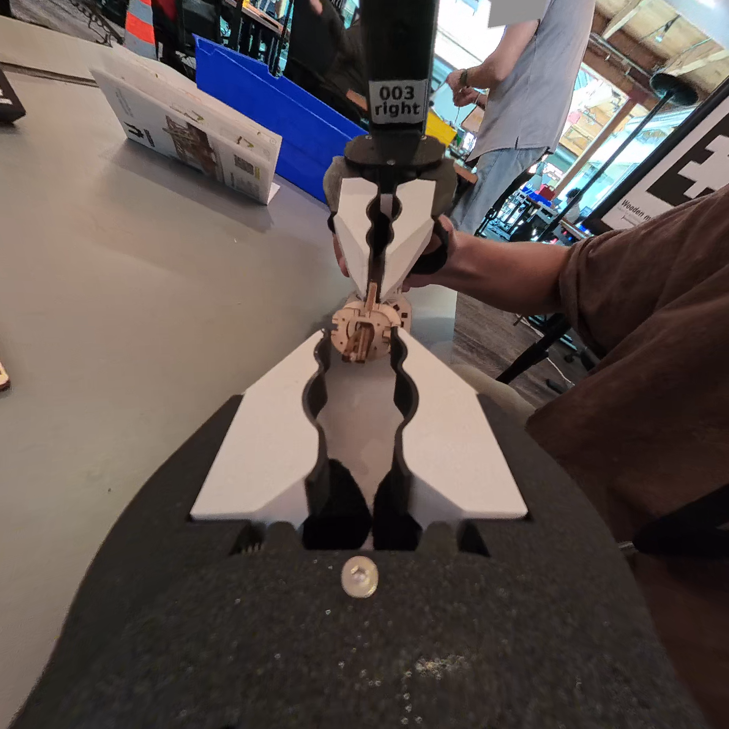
Operator: For this photo, is pixel [628, 505] or pixel [141, 327] closer to the camera?
Robot: pixel [141, 327]
Operator: Distance of pixel [310, 323] from the lens? [inches] Leave out the unit.
Robot: 11.0
Operator: Next, the distance between pixel [141, 327] and pixel [534, 379]. [inches] Leave out the unit.
Robot: 89.2
Operator: Is the camera more than 4 inches away from pixel [49, 270]? Write 1 for yes and 0 for no.
Robot: 1
Operator: Pixel [195, 13] vs pixel [16, 493]: is the first one farther from the camera? Write 1 for yes and 0 for no.
Robot: 1
Operator: What's the length of the vector from pixel [310, 323] to pixel [16, 493]? [inches] Leave out the unit.
Robot: 8.0
Operator: Depth of pixel [534, 379] from the viewer? [inches] Leave out the unit.
Robot: 81.0
